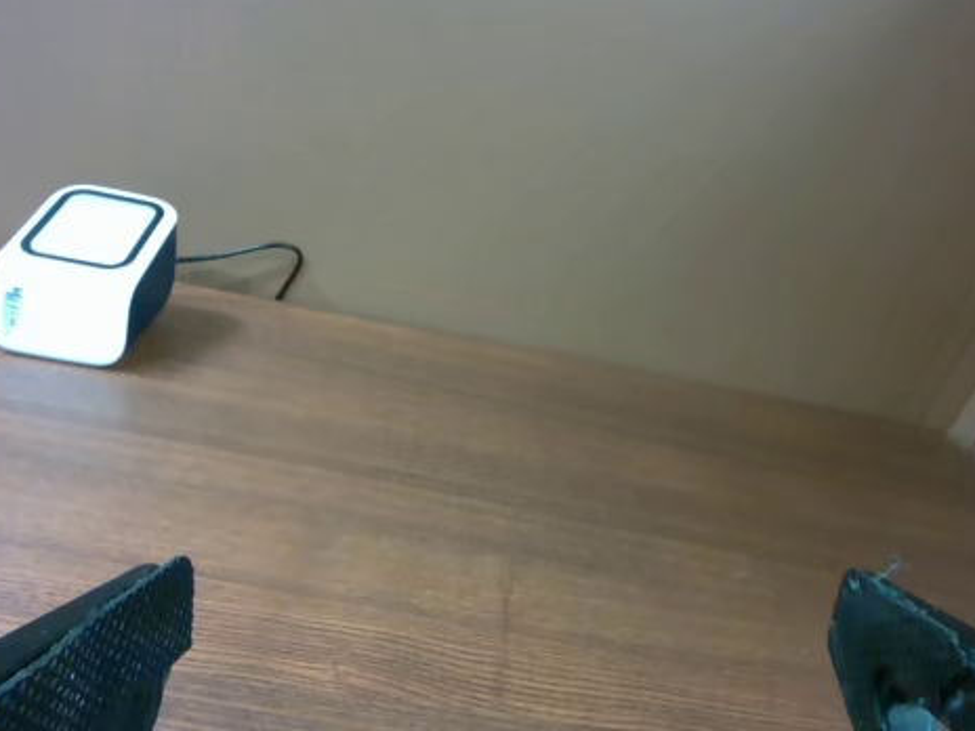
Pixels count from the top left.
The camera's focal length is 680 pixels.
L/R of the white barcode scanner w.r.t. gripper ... left
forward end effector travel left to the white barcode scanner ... 0.35 m
